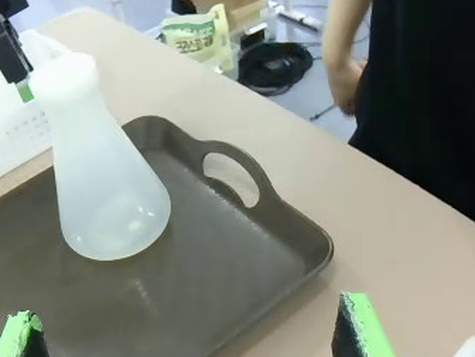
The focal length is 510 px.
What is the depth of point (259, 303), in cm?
40.2
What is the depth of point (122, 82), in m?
0.69
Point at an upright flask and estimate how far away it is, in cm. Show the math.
Pixel: (101, 186)
Edge pixels: (34, 70), (137, 253)
Apparent size = sqrt((137 - 34)^2 + (253 - 70)^2) = 210 px
True size ≈ 17.6 cm
Distance = focal length * true size / apparent size = 510 * 17.6 / 210 = 42.7 cm
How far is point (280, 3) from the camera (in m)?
2.64
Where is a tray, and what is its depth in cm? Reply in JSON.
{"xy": [75, 320], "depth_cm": 42.1}
